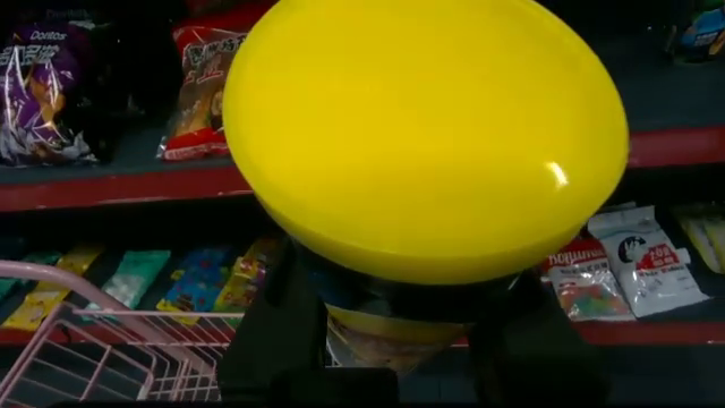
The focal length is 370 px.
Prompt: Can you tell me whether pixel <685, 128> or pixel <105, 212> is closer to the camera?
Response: Pixel <685, 128>

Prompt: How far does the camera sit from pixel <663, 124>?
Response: ~0.409 m

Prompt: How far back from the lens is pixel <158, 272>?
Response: ~0.993 m

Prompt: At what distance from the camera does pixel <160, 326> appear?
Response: ~0.653 m

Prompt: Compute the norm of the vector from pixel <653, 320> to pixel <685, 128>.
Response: ~0.428 m

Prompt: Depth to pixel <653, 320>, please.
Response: ~0.667 m

